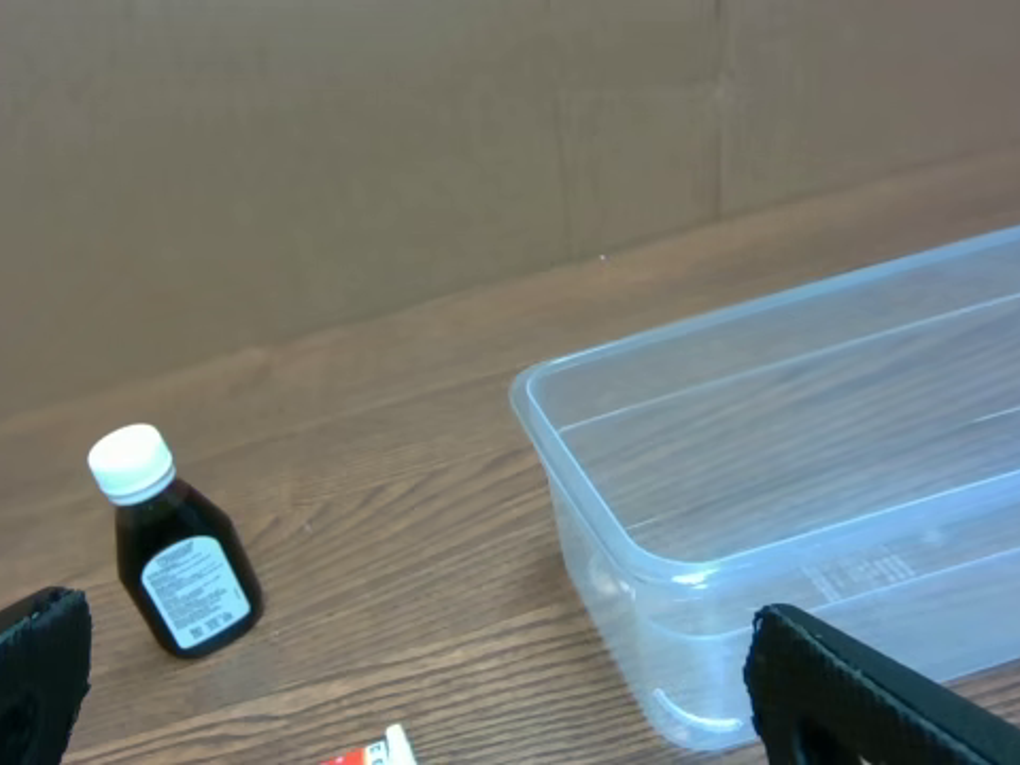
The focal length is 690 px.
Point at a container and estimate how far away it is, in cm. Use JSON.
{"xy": [819, 449], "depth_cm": 34.8}
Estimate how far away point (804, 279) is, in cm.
50.4
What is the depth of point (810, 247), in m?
0.542
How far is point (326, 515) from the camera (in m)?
0.391
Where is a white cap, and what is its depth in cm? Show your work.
Pixel: (128, 455)
Edges: (99, 481), (167, 447)
Size in the image = sqrt((167 - 99)**2 + (481 - 447)**2) = 76 px
Actual size ~ 2.9 cm
Distance = focal length * actual size / size in the image = 690 * 2.9 / 76 = 26.3 cm
